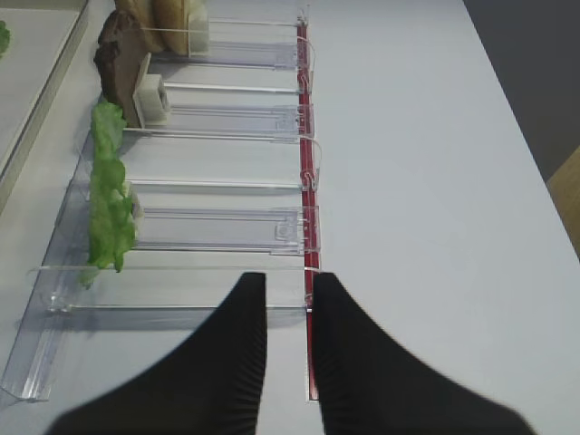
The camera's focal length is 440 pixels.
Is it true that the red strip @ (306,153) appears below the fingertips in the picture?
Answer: no
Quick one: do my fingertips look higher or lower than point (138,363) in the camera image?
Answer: higher
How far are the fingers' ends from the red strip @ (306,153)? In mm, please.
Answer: approx. 269 millimeters
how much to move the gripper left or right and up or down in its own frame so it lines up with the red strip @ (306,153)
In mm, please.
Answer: right 14 millimeters, down 32 millimeters
